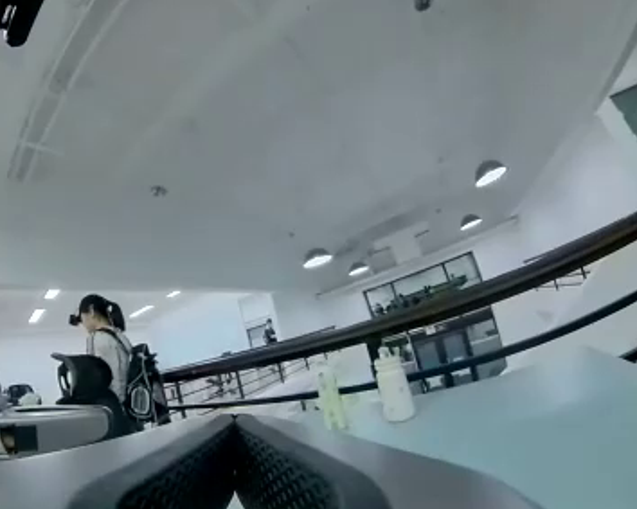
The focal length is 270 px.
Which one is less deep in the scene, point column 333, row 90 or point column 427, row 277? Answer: Point column 333, row 90
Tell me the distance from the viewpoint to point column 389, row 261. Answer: 7.11 meters
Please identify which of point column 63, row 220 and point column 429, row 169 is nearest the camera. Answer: Point column 63, row 220
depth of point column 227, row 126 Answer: 3.08 meters
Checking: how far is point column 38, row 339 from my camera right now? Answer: 4.16 meters
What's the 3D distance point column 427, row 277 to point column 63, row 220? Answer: 7.58 meters
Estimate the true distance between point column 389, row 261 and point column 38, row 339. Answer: 9.16 meters
